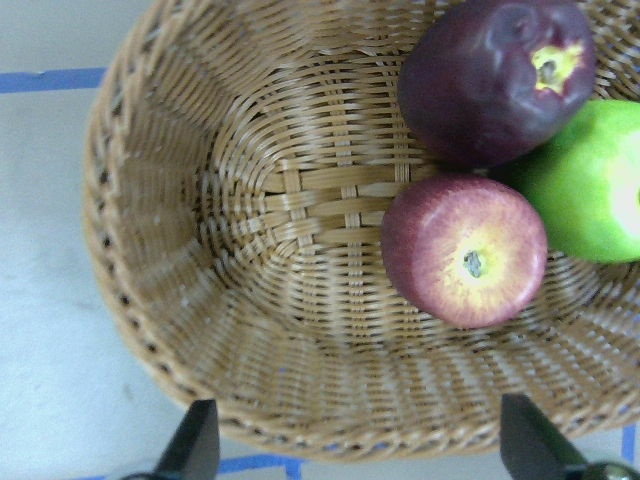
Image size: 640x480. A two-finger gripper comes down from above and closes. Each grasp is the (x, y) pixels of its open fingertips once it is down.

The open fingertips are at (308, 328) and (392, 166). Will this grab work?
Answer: No

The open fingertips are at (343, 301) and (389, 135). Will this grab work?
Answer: No

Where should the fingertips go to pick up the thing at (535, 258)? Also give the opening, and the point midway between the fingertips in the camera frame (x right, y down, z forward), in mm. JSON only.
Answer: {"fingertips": [[409, 321], [496, 161]], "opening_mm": 90, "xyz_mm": [63, 3, 229]}

